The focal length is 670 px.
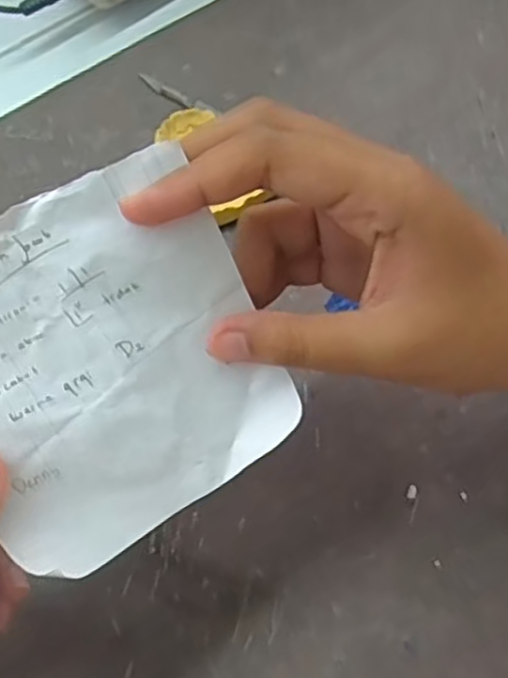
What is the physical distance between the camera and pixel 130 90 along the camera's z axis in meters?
0.376

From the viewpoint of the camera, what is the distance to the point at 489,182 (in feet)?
1.126

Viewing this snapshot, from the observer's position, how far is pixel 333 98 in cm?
37.4

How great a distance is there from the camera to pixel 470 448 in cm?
27.9

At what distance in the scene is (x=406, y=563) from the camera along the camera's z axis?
259 millimetres

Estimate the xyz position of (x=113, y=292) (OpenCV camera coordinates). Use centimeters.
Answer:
(-4.2, -1.3, 20.4)

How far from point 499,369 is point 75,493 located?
0.439 feet

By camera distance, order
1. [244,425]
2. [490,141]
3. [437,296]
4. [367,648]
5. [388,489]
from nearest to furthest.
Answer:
1. [437,296]
2. [244,425]
3. [367,648]
4. [388,489]
5. [490,141]

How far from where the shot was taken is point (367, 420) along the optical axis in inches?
11.38

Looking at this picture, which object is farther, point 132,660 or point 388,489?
point 388,489

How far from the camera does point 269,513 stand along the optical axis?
26.9 cm

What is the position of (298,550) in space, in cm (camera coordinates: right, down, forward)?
(1.8, 8.5, 26.2)

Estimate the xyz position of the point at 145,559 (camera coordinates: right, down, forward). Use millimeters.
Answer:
(-42, 88, 261)

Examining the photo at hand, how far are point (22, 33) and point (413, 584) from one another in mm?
366

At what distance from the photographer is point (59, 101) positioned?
37.2 centimetres

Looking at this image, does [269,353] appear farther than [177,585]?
No

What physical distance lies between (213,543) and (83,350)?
10.6 cm

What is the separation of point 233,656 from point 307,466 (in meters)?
0.079

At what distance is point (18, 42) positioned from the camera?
40.0 centimetres

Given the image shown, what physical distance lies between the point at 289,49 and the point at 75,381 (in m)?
0.269

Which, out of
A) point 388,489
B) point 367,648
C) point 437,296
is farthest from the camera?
point 388,489

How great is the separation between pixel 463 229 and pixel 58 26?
31.0cm

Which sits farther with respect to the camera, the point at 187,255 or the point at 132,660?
the point at 132,660
